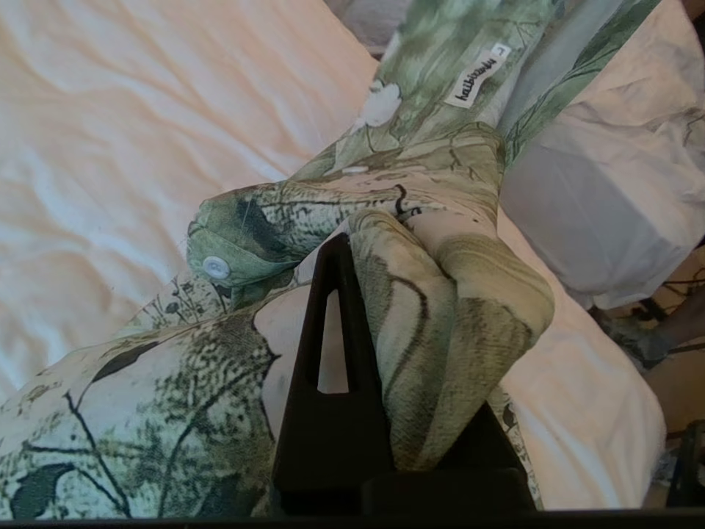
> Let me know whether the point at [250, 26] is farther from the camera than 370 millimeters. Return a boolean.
True
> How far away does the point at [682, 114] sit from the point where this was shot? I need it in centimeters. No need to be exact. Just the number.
114
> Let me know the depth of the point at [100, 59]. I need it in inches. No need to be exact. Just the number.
16
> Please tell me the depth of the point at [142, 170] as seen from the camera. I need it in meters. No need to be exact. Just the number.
0.38
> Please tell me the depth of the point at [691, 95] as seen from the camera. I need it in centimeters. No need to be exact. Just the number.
117
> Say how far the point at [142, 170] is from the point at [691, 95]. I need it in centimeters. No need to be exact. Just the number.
129
